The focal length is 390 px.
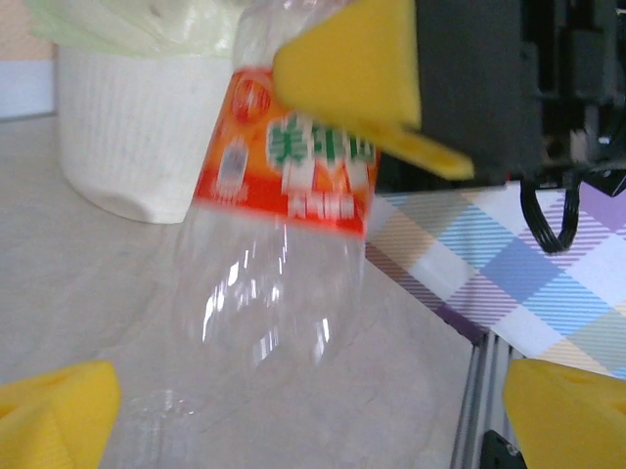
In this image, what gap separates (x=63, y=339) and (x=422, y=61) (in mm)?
384

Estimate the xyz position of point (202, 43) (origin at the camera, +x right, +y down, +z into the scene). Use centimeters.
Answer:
(-9.3, -17.1, 33.9)

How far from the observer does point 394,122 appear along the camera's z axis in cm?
9.5

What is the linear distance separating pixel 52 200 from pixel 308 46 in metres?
0.46

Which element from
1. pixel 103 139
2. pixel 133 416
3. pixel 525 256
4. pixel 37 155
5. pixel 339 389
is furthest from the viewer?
pixel 525 256

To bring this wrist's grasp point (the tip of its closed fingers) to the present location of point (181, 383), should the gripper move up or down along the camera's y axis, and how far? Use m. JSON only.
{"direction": "down", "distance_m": 0.108}

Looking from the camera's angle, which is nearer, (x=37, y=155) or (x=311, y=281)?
(x=311, y=281)

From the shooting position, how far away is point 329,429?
407mm

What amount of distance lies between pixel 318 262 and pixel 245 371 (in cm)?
33.4

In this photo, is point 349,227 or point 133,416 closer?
point 349,227

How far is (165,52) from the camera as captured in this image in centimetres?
33.6

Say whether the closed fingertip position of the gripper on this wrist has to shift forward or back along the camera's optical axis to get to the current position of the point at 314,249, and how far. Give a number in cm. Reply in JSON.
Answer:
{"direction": "forward", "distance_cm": 2.0}

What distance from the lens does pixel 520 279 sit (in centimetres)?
62.7

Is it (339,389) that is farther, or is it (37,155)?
(37,155)

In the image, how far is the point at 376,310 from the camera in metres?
0.58

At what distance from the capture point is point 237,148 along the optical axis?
110 millimetres

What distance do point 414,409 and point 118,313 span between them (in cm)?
36.6

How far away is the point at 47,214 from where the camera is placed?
43.2 cm

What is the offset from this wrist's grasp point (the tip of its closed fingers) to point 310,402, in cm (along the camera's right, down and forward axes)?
(0.3, 14.7, 32.7)

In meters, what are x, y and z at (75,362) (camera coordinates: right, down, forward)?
(-0.207, 0.113, 0.340)

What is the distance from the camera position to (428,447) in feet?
1.48

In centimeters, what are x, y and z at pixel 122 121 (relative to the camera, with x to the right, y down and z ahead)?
(-19.1, -11.8, 39.5)

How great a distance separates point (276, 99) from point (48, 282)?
0.38m

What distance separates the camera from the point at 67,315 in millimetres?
365

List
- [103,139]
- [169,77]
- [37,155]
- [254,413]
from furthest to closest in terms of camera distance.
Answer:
[37,155] → [103,139] → [254,413] → [169,77]

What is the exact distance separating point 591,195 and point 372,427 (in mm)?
438

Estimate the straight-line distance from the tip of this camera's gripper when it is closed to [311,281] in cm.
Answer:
3.2
